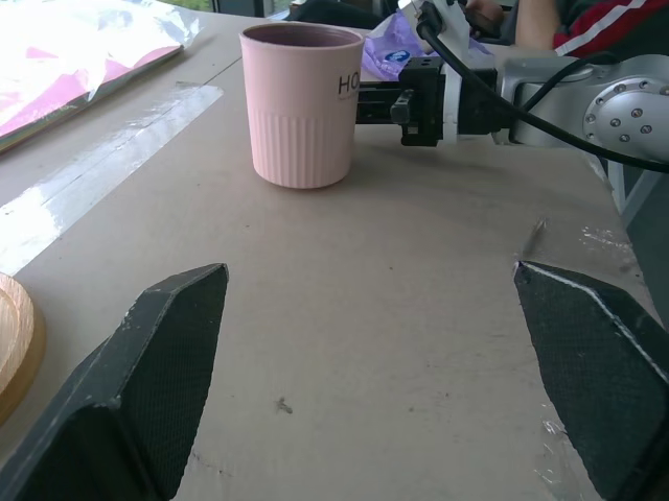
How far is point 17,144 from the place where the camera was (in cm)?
33.8

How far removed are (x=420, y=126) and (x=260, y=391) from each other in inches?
8.87

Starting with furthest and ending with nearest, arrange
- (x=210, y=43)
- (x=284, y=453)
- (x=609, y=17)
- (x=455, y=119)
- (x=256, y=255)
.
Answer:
(x=609, y=17) → (x=210, y=43) → (x=455, y=119) → (x=256, y=255) → (x=284, y=453)

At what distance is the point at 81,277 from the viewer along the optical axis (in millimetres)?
234

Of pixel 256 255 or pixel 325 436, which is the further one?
pixel 256 255

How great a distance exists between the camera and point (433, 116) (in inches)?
11.99

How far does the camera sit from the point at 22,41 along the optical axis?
17.29 inches

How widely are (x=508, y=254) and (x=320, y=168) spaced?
0.460 ft

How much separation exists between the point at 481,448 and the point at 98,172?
316 mm

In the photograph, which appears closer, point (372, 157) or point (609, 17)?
point (372, 157)

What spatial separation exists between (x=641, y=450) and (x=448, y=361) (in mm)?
144

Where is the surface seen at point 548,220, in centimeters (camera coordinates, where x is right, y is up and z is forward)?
(15.4, 2.3, 29.6)

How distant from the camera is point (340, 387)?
0.19 metres

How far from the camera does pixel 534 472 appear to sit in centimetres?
16.7

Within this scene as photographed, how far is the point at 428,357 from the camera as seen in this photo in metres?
0.20

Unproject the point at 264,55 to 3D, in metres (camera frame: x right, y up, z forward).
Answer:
(-0.042, 0.119, 0.248)

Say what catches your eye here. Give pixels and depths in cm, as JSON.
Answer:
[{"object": "mug", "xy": [300, 104], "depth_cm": 26.2}]

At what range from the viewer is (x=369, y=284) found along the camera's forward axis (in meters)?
0.24
